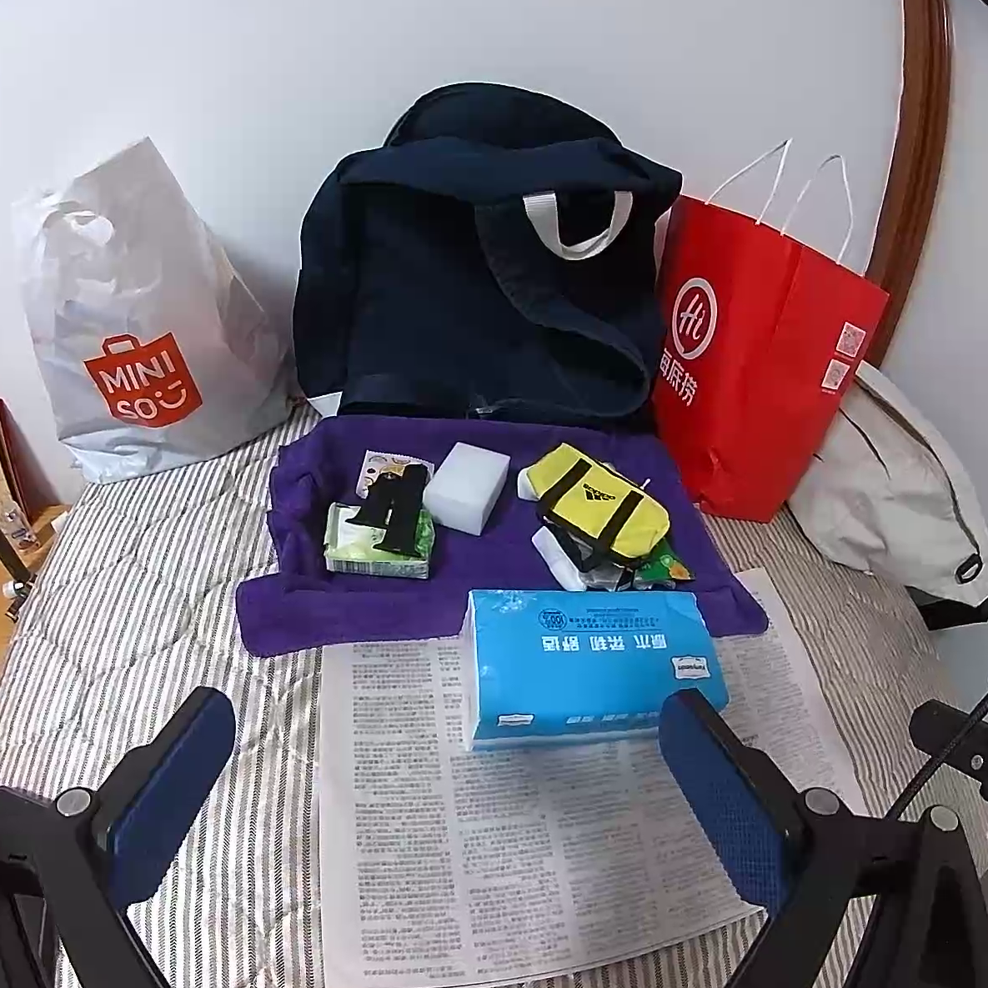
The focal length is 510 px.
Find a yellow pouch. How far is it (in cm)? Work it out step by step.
Location: (587, 499)
Edges: (532, 465), (656, 544)
Size in the image = sqrt((656 - 532)^2 + (544 - 465)^2) = 147 px
Actual size: about 10.8 cm
Depth = focal length * actual size / size in the image = 510 * 10.8 / 147 = 37.5 cm
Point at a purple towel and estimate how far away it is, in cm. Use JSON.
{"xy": [295, 608], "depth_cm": 31.8}
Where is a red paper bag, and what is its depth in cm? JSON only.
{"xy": [772, 322], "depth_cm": 32.1}
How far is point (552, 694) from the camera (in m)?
0.263
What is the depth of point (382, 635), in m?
0.343
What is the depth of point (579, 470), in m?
0.377
